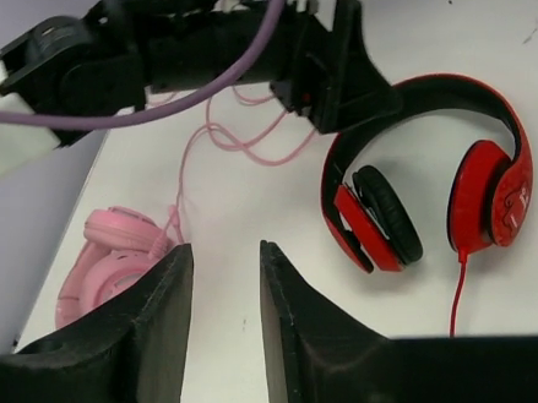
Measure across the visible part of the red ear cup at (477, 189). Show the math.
Actual size ≈ 8.1 cm
Edges: (463, 253), (489, 141)
Size in the image = sqrt((489 - 463)^2 + (253 - 141)^2) = 115 px
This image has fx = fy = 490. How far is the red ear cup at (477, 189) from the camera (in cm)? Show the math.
Depth = focal length * actual size / size in the image = 490 * 8.1 / 115 = 34.5 cm
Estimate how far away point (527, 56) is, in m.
0.422
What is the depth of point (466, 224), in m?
0.327
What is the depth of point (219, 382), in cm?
48.8
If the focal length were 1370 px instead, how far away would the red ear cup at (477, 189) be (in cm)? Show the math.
Depth = focal length * actual size / size in the image = 1370 * 8.1 / 115 = 96.5 cm
